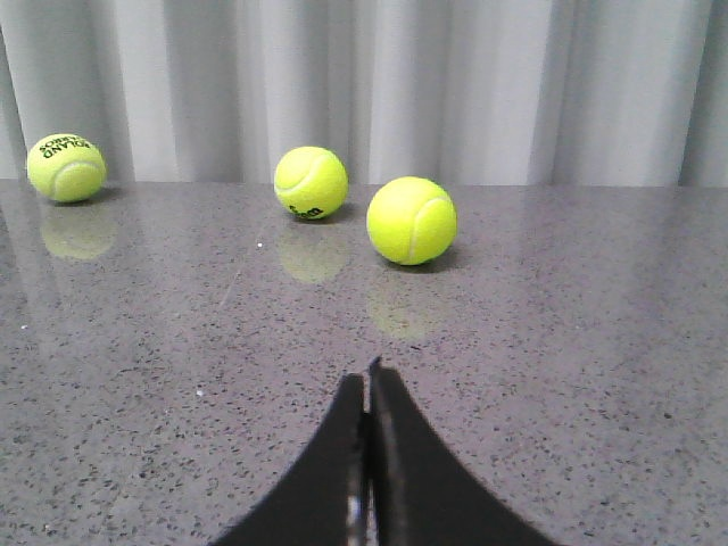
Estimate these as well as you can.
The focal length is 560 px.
Work out how far the ball near <412, 220> is from the camera's viewpoint. In mm, please. Not visible? Then just say "skip".

395 millimetres

